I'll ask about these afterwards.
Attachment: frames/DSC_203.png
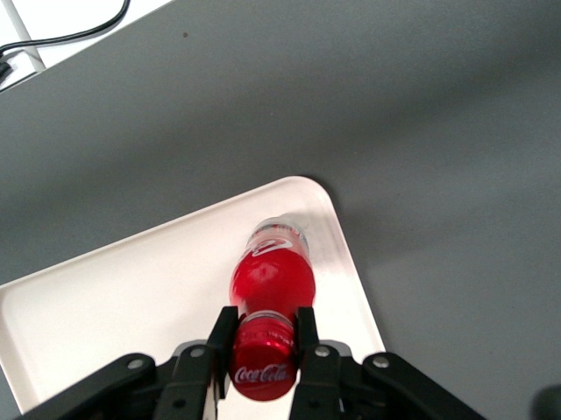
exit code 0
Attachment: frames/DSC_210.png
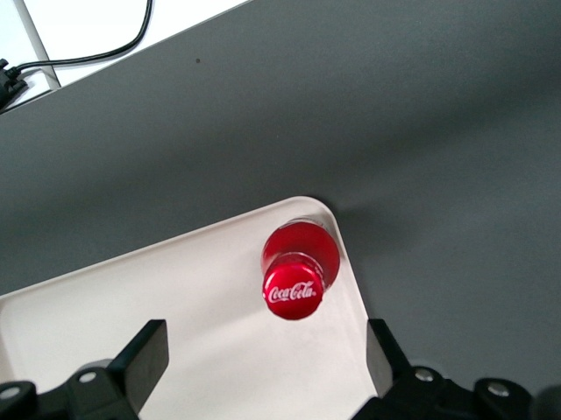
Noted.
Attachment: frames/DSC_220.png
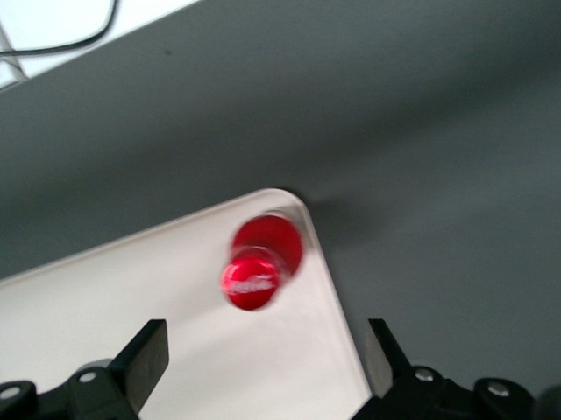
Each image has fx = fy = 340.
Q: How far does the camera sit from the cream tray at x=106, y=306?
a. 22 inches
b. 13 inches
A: b.
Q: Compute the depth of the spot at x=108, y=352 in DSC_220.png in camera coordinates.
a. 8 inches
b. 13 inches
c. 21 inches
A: b.
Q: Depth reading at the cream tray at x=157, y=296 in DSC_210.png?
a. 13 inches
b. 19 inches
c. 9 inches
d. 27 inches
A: a.
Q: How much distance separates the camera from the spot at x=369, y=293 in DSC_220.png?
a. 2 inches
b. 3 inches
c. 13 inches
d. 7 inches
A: c.
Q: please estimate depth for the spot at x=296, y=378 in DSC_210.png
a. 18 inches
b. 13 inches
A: b.
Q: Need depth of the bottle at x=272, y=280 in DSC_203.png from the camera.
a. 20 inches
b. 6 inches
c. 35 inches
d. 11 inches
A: b.
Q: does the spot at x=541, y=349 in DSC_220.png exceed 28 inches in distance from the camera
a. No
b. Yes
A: a.
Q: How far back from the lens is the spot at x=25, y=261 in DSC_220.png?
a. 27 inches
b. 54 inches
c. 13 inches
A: c.
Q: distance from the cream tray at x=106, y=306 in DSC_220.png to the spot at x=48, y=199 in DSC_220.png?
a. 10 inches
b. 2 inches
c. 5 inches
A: c.
